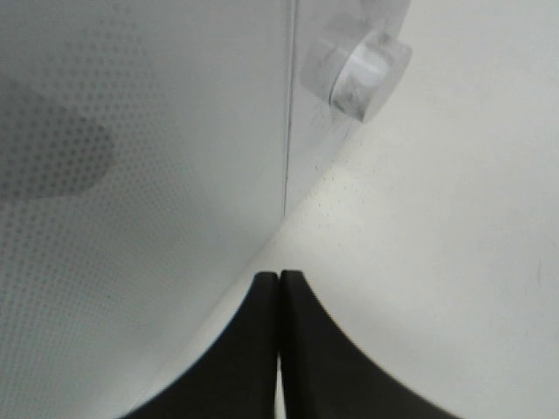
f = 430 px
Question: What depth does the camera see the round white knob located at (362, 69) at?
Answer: About 20.3 centimeters from the camera.

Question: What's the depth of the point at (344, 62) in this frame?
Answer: It's roughly 20.4 centimeters from the lens.

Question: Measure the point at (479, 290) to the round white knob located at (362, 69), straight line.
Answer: Estimated: 15.9 centimeters.

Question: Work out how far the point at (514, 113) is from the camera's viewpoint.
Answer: About 32.9 centimeters from the camera.

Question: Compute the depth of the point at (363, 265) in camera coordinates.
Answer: 27.2 centimeters or so.

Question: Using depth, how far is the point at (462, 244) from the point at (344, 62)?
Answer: roughly 15.1 centimeters

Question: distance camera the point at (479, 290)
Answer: The point at (479, 290) sits about 26.8 centimeters away.

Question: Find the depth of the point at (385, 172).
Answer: The camera is 30.3 centimeters from the point at (385, 172).

